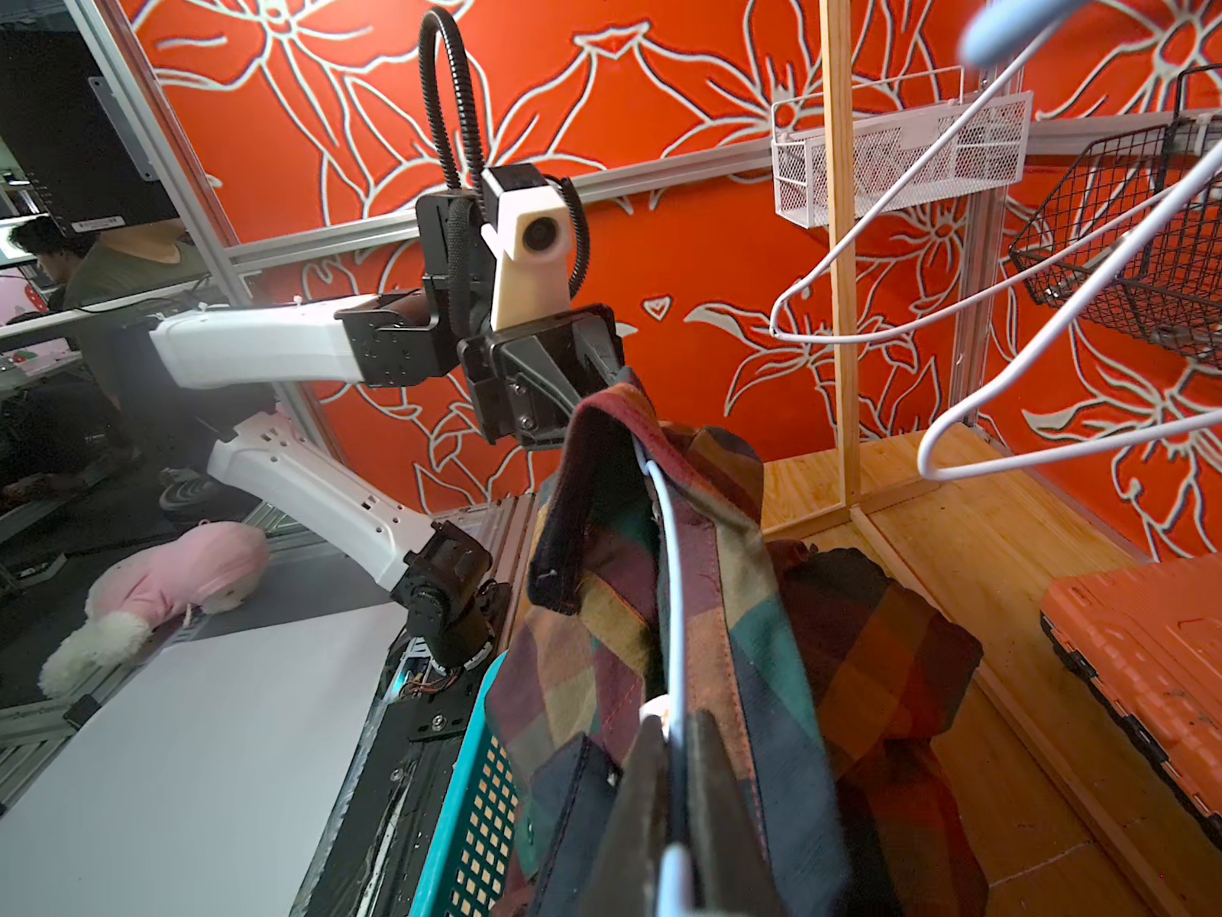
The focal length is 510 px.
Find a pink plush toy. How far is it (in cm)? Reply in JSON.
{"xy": [202, 571], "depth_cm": 70.2}
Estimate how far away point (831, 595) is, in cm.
36.6
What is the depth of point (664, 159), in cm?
66.1
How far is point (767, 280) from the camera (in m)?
0.76
